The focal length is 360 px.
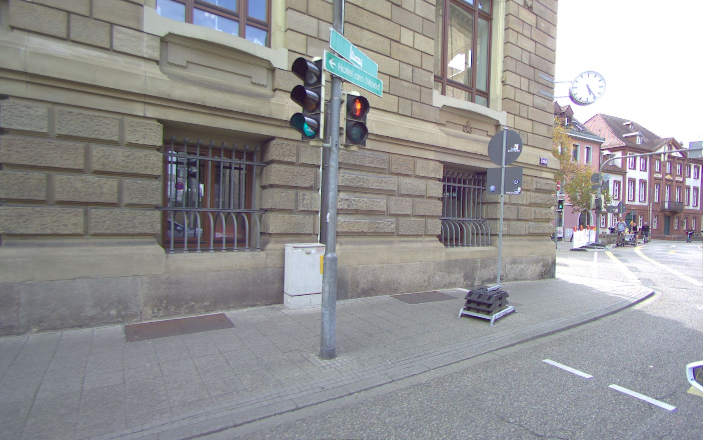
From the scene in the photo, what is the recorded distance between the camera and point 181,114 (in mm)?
5172

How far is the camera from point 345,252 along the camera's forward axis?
6.41m

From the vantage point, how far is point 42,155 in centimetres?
430

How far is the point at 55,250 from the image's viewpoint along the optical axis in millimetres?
4354

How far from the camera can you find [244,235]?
5966 mm

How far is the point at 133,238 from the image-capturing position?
193 inches

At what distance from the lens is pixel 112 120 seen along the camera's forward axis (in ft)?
15.4

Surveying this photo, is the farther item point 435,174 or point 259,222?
point 435,174

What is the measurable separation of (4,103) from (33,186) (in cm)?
93

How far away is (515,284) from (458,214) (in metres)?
2.21

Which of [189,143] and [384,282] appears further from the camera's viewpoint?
[384,282]

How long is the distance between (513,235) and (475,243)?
4.92 feet

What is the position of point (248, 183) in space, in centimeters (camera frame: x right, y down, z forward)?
(-190, -67, 646)

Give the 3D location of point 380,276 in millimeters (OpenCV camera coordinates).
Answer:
(496, 989, 6871)

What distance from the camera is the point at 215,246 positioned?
5.85m

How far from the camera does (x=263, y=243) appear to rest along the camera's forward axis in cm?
586

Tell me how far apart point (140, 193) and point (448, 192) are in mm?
6265

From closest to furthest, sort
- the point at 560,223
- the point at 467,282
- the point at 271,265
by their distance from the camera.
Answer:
the point at 271,265 → the point at 467,282 → the point at 560,223

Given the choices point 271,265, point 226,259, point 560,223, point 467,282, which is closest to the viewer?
point 226,259

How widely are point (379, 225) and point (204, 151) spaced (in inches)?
131

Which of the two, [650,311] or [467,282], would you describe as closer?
[650,311]

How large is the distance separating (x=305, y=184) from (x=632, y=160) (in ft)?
178

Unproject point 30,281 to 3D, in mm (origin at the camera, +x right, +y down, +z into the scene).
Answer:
(-3790, 655, 4217)
